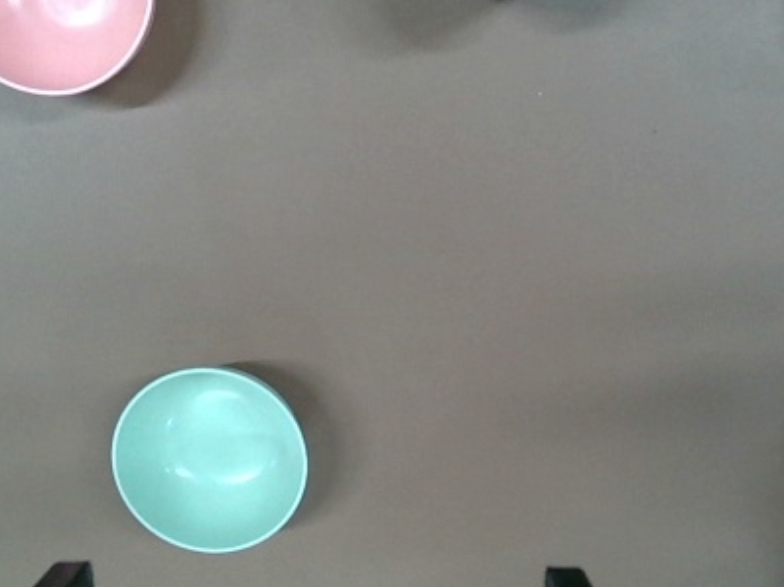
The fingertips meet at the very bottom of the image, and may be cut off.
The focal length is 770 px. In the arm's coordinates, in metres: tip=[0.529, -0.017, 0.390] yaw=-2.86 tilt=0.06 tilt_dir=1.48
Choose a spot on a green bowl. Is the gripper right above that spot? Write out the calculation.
Green bowl: pixel (207, 452)
Spot straight below the gripper: (369, 292)
Offset right in the image ≈ -0.124 m
Offset up in the image ≈ -0.120 m
Image right, in the arm's axes = (cos(yaw), sin(yaw)) = (cos(-2.86), sin(-2.86)) = (-0.961, -0.278)
Image up, in the arm's axes = (-sin(yaw), cos(yaw)) = (0.278, -0.961)
Move = offset right × image right + offset up × image up = -0.124 × (-0.961, -0.278) + (-0.120) × (0.278, -0.961) = (0.086, 0.150) m
Goal = tip + move = (0.529, -0.017) + (0.086, 0.150) = (0.615, 0.133) m
Distance to move = √(0.086² + 0.150²) = 0.173 m
Lined up (within 0.02 m)? 0.173 ≥ 0.02, so no
